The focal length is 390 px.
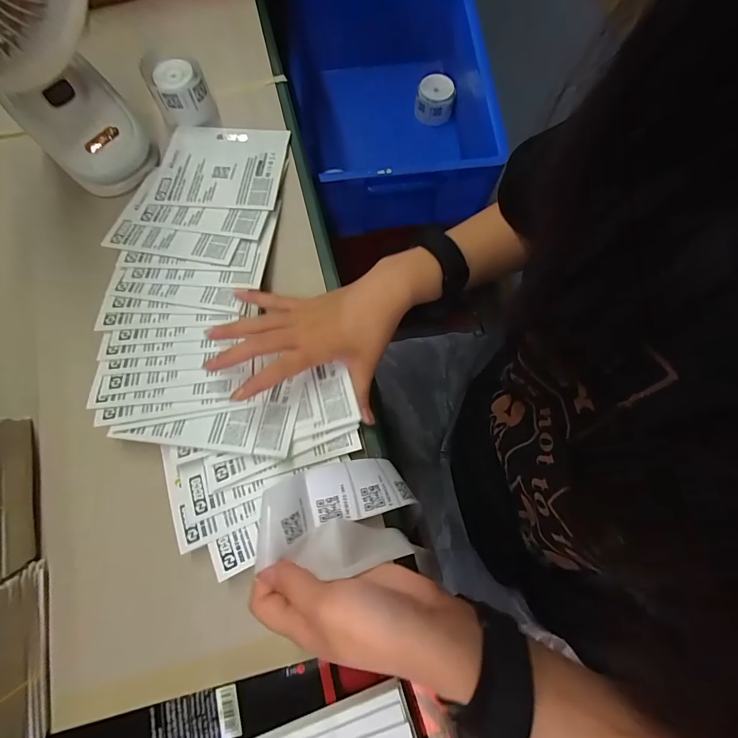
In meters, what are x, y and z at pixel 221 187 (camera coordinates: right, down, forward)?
(-0.142, -0.174, 0.374)

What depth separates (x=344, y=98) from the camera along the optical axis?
0.839 m

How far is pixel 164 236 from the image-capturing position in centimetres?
35.3

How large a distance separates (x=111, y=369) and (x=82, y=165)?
0.669 ft

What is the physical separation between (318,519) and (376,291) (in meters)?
0.173

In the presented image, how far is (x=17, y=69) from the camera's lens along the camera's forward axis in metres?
0.301

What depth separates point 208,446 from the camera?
29.5 cm

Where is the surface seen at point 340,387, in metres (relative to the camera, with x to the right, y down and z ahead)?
(-0.023, 0.015, 0.308)

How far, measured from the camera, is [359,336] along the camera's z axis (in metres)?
0.301

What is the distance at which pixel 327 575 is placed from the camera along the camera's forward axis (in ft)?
0.774

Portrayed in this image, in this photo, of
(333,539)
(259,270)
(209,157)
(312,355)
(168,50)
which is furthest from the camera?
(168,50)

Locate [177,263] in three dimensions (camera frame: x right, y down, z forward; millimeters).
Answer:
(-169, -93, 343)

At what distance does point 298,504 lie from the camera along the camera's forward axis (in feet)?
0.835

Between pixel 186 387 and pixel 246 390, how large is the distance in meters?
0.068

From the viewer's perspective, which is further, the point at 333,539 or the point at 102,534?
the point at 102,534

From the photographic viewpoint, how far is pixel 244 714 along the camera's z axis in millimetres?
277

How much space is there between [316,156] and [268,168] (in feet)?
1.194

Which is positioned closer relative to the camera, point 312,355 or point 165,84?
point 312,355

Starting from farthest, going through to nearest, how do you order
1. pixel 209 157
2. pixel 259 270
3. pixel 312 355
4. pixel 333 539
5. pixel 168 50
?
pixel 168 50
pixel 209 157
pixel 259 270
pixel 312 355
pixel 333 539

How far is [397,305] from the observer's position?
1.002ft

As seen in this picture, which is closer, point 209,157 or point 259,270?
point 259,270

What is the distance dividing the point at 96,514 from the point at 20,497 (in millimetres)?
89

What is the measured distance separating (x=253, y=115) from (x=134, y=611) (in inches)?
20.67
